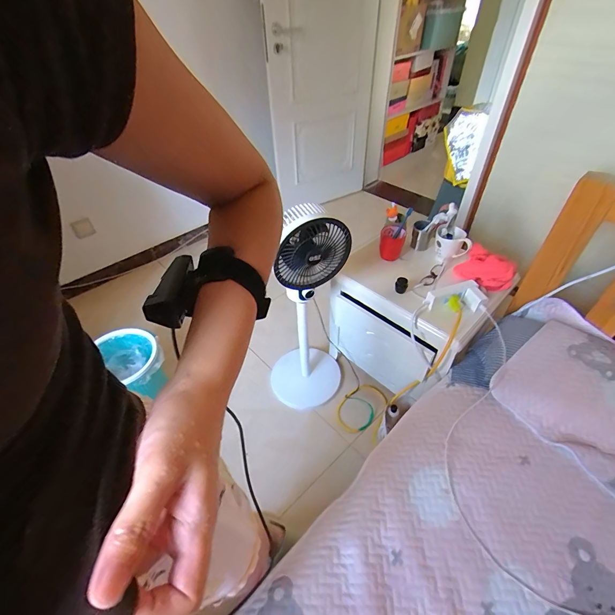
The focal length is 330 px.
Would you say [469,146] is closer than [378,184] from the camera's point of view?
Yes

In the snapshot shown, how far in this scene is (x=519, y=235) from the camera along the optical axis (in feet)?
4.739

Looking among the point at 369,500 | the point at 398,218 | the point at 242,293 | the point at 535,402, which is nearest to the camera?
the point at 242,293

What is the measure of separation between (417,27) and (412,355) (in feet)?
7.341

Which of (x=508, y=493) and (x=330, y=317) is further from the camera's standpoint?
(x=330, y=317)

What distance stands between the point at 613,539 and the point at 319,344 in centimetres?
98.4

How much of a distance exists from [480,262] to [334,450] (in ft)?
2.523

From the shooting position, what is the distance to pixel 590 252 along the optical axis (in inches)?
36.22

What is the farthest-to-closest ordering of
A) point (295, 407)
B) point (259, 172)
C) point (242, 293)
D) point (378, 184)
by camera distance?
point (378, 184), point (295, 407), point (259, 172), point (242, 293)

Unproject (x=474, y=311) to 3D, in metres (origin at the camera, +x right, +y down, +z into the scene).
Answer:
(0.462, 0.011, 0.920)

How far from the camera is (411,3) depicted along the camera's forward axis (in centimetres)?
208.0

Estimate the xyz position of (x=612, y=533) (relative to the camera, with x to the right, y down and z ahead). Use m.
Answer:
(0.605, 0.448, 0.662)

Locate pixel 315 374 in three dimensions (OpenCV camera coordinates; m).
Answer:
(0.034, 0.270, 1.350)

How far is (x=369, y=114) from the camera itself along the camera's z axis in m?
2.204

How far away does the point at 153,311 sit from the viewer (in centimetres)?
29.3

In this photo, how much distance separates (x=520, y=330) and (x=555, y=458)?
33.0 centimetres

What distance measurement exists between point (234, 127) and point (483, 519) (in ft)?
2.714

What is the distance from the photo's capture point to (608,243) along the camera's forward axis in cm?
85.0

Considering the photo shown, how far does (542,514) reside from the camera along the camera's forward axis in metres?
0.687

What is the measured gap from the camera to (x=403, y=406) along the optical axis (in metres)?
1.135

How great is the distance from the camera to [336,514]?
72.0cm

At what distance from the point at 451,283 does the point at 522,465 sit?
490mm

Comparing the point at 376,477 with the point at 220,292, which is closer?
the point at 220,292
